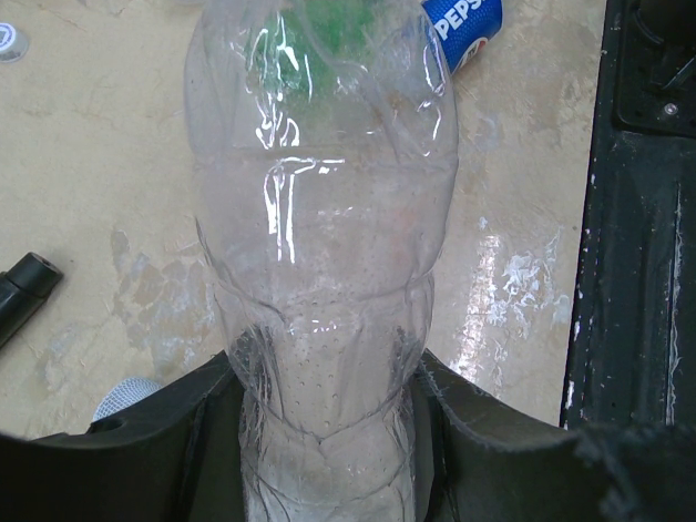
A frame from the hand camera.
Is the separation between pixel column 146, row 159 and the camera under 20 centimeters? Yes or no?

No

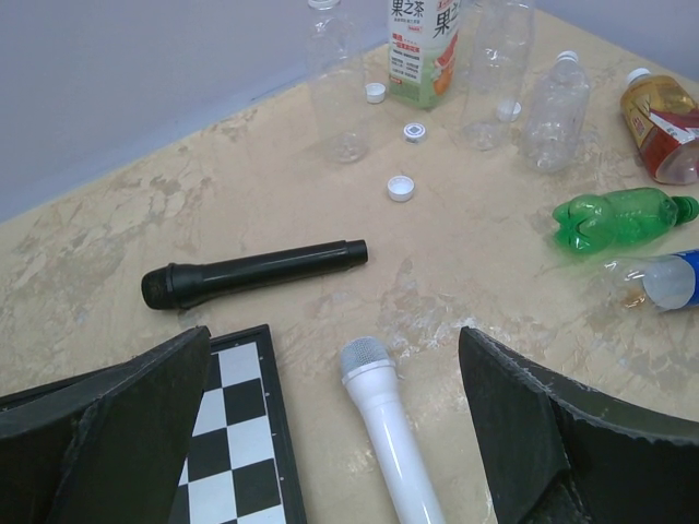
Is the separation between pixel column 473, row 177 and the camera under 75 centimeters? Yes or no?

Yes

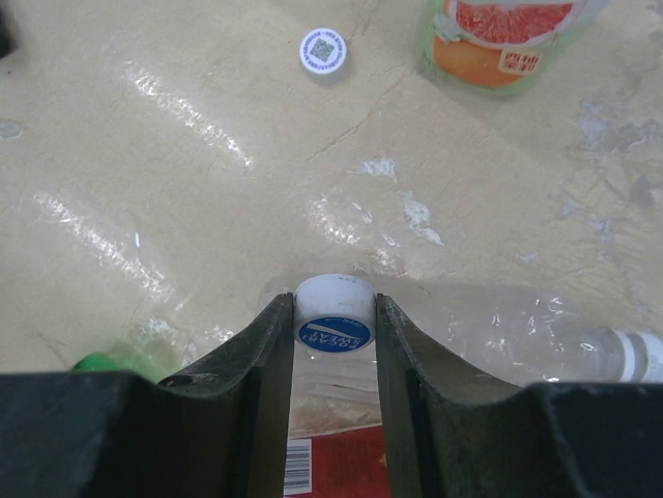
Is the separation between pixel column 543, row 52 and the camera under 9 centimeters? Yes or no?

No

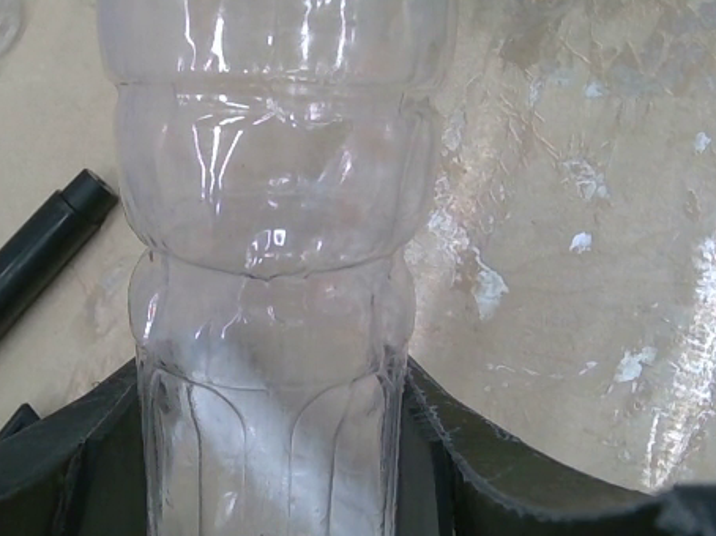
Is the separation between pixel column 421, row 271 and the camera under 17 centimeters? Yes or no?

No

